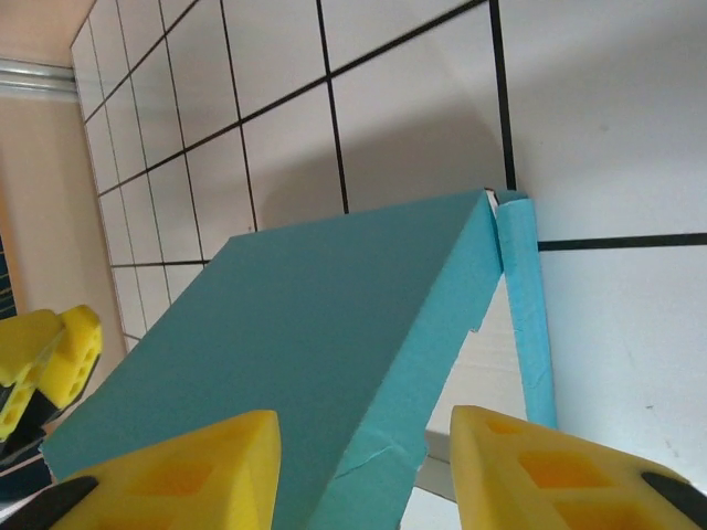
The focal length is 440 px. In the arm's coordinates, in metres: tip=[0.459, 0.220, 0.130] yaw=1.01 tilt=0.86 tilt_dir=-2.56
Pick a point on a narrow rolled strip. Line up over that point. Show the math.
Narrow rolled strip: pixel (519, 310)
Going straight down, the gripper lands at: (571, 324)
Error right in the image ~ -0.011 m
Error up in the image ~ 0.008 m
Image right, in the arm's axes = (cos(yaw), sin(yaw)) = (cos(1.01), sin(1.01)) = (0.532, 0.847)
Image up, in the arm's axes = (-sin(yaw), cos(yaw)) = (-0.847, 0.532)
Move = error right * image right + error up * image up = -0.011 * (0.532, 0.847) + 0.008 * (-0.847, 0.532) = (-0.013, -0.005) m
Goal = tip + move = (0.459, 0.220) + (-0.013, -0.005) = (0.446, 0.215) m
Distance to move = sqrt((-0.013)**2 + (-0.005)**2) = 0.014 m
Lined up before moving (within 0.02 m)? 0.014 < 0.02, so yes
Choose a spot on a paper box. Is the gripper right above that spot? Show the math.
Paper box: pixel (310, 332)
Going straight down, the gripper lands at: (571, 324)
Error right in the image ~ -0.059 m
Error up in the image ~ 0.003 m
Image right, in the arm's axes = (cos(yaw), sin(yaw)) = (cos(1.01), sin(1.01)) = (0.532, 0.847)
Image up, in the arm's axes = (-sin(yaw), cos(yaw)) = (-0.847, 0.532)
Move = error right * image right + error up * image up = -0.059 * (0.532, 0.847) + 0.003 * (-0.847, 0.532) = (-0.034, -0.048) m
Goal = tip + move = (0.459, 0.220) + (-0.034, -0.048) = (0.425, 0.172) m
Distance to move = sqrt((-0.034)**2 + (-0.048)**2) = 0.059 m
Lined up (within 0.02 m)? 0.059 >= 0.02, so no
